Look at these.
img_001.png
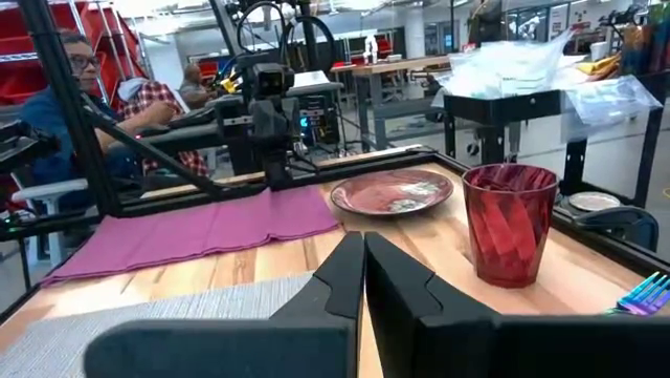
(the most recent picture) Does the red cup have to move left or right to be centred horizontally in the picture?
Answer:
Left.
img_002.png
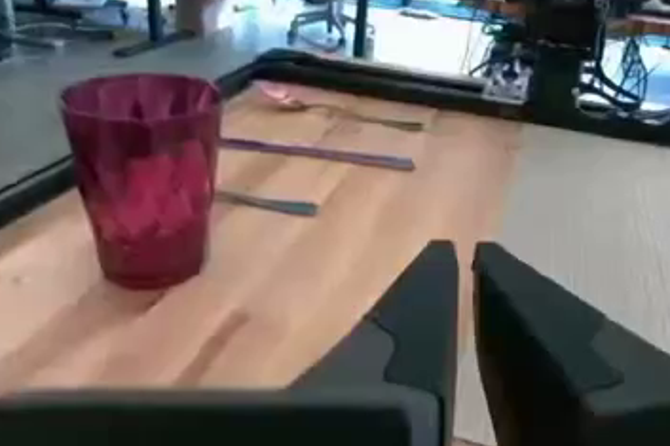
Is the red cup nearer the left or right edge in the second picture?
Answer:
Left.
